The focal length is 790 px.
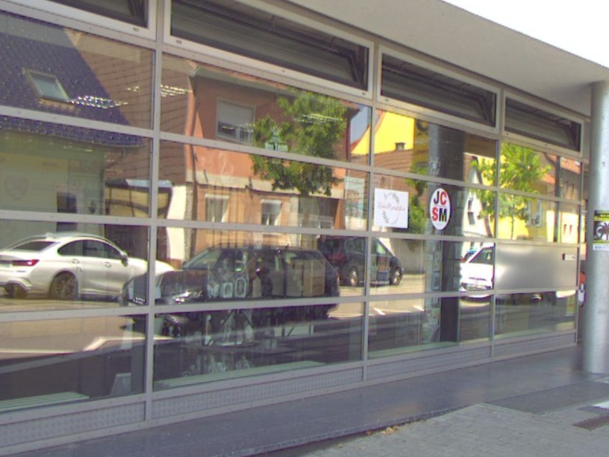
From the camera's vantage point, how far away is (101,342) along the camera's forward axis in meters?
5.58

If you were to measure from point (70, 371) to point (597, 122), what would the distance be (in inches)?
241

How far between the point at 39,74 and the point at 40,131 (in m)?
4.54

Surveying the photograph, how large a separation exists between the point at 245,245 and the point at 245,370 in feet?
5.14

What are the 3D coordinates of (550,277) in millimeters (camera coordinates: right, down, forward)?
(3068, 604, 10225)

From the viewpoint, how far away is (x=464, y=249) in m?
9.53

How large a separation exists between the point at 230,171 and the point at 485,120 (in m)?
3.48

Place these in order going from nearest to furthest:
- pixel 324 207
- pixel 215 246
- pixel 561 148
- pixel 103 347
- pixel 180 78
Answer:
pixel 103 347
pixel 215 246
pixel 324 207
pixel 180 78
pixel 561 148

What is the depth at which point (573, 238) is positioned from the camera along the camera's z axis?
11.0 meters

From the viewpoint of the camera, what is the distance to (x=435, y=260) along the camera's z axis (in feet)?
31.1

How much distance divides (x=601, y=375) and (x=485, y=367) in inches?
46.8

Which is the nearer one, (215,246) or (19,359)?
(215,246)

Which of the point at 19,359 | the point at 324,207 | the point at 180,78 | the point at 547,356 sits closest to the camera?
the point at 324,207

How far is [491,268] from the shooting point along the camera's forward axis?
9.07 metres

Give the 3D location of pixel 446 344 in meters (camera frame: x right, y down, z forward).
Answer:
(1.49, 1.20, 8.54)

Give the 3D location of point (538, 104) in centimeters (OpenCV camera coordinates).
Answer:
(281, -145, 990)

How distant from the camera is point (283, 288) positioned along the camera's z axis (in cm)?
682

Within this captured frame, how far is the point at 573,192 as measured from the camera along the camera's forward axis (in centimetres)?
1103

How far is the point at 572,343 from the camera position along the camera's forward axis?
35.3 ft

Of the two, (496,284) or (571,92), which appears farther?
(571,92)

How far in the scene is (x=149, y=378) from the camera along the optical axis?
7441mm

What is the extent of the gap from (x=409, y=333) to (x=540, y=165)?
7387mm

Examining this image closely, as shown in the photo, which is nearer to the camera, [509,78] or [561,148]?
[509,78]
